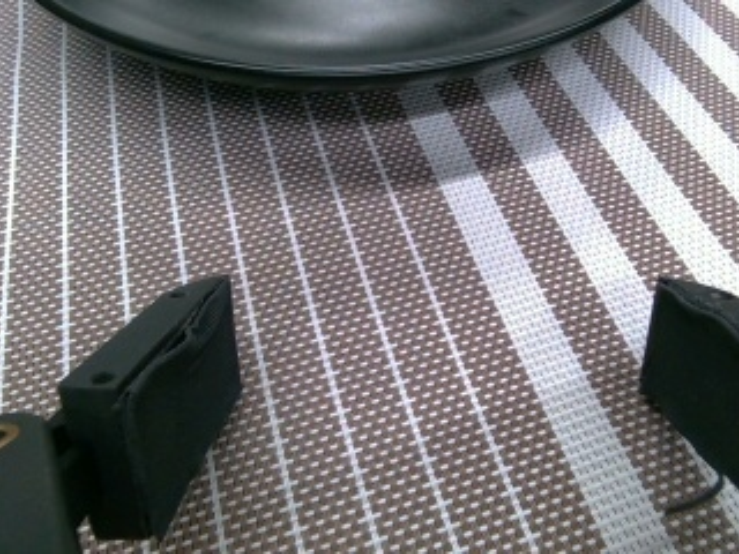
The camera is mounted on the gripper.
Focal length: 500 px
Can you tell how far the point at <469, 352> is from the camera? [centimeters] Roughly is fine.
10 centimeters
Can you tell how far the point at <488, 201> is from the camera? [centimeters] Roughly is fine.
12 centimeters
Can you tell how far the point at <303, 88> is from the camera? [centimeters] Roughly is fine.
11 centimeters
Can you tell how far the point at <412, 333> is from the camera? [centimeters] Roughly is fine.
10 centimeters
Can you tell how far the point at <42, 229> is from the camera? [centimeters] Roughly is fine.
12 centimeters
Can you tell how far the point at <3, 312> is from the camera? [centimeters] Roughly is fine.
11 centimeters
Range to the point at <24, 497>? [centimeters] Roughly is fine.
5 centimeters
